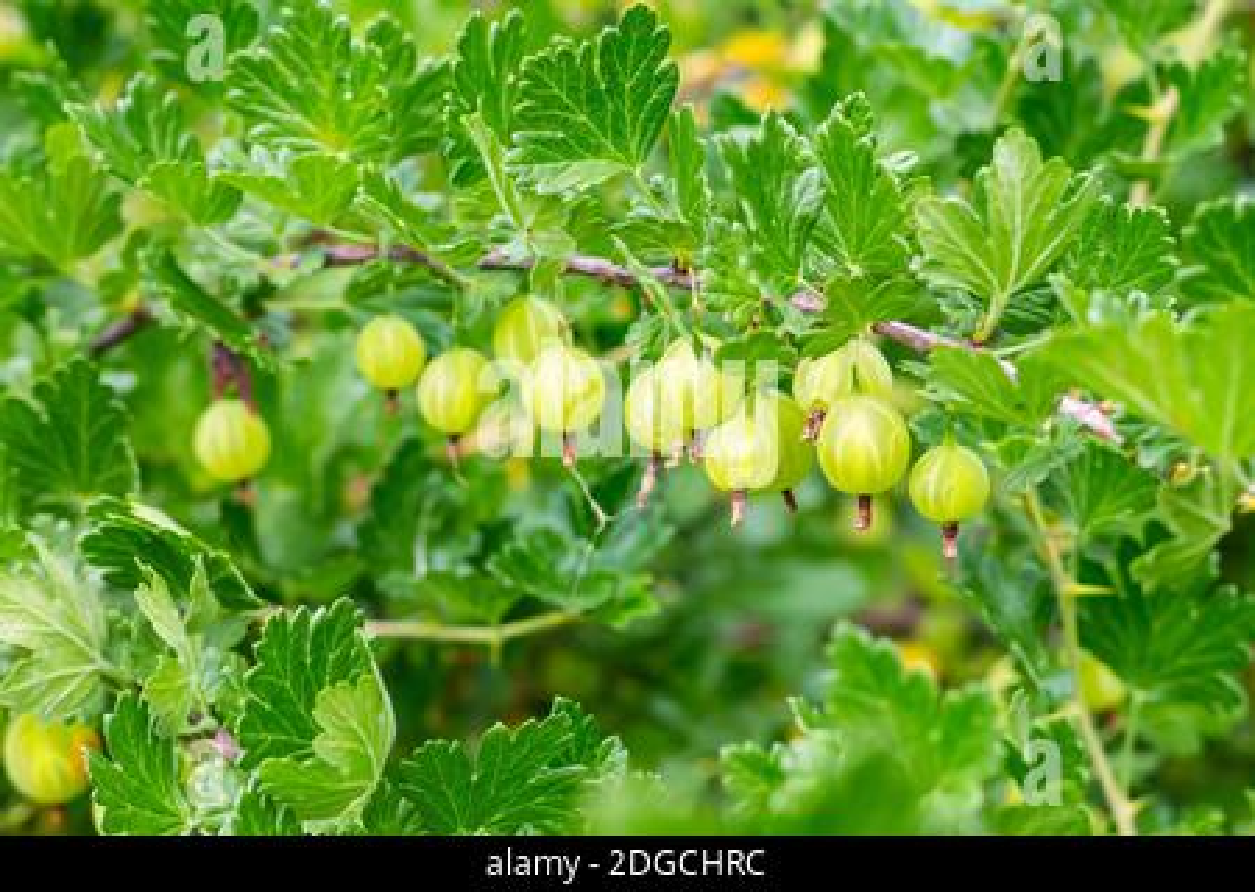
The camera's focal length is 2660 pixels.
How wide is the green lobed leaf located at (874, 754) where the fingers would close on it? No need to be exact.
About 4 centimeters
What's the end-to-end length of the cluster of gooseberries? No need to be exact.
About 14 centimeters
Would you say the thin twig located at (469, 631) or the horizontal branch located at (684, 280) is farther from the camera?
The thin twig
